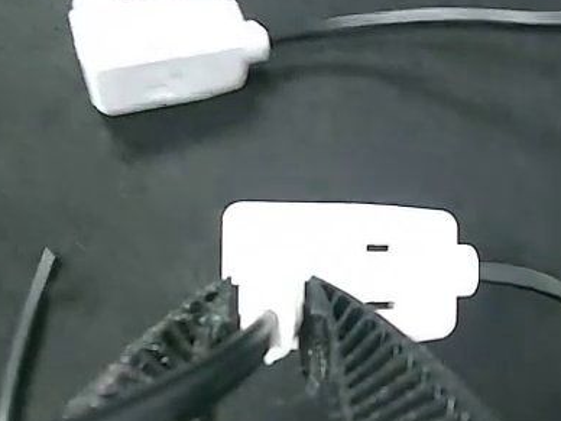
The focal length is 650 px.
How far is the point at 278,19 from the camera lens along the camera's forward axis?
0.236 metres

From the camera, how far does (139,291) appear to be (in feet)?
0.662

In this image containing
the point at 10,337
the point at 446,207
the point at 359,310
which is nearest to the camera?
the point at 359,310

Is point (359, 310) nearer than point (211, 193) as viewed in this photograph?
Yes

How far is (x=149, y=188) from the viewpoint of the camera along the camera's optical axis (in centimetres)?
21.3

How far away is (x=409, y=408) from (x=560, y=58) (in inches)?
7.42

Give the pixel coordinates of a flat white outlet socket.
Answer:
(365,262)

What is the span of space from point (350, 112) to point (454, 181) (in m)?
0.043

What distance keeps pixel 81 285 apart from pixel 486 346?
0.412 ft

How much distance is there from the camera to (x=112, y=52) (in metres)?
0.198

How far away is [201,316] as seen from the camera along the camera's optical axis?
0.118 meters

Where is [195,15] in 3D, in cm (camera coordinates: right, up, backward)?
(-2.6, 5.9, -20.2)

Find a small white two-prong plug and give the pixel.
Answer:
(282, 334)

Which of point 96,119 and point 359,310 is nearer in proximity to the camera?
point 359,310

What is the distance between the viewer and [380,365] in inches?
4.06

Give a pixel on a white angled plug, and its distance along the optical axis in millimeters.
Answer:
[162,48], 199 millimeters

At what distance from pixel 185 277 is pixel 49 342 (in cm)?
4.2

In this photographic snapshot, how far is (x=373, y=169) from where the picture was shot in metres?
0.220

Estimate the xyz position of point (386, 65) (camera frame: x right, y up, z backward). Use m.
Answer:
(0.038, 0.052, -0.233)

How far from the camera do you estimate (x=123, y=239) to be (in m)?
0.207
